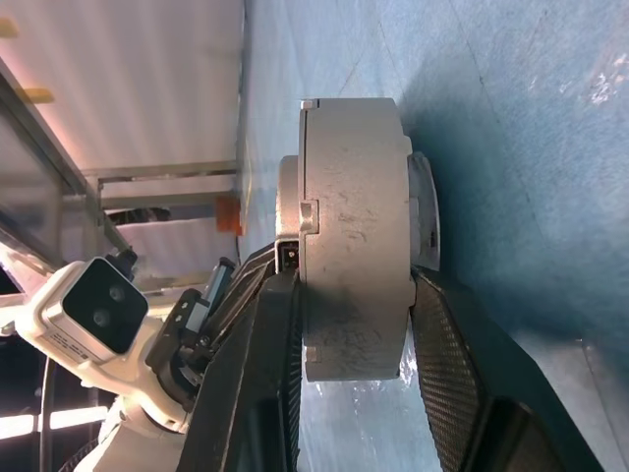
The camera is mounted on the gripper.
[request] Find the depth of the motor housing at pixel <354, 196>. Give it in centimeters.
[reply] Roughly 9.0 cm.
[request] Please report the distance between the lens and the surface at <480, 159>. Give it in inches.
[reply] About 4.1 in.
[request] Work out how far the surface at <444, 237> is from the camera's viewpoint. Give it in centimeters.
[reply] Depth: 11.9 cm.
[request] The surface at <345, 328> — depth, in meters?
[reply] 0.094 m or so.
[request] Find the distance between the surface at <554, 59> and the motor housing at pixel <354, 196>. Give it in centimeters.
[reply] About 5.0 cm.
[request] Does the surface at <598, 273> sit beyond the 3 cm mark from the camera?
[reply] Yes.
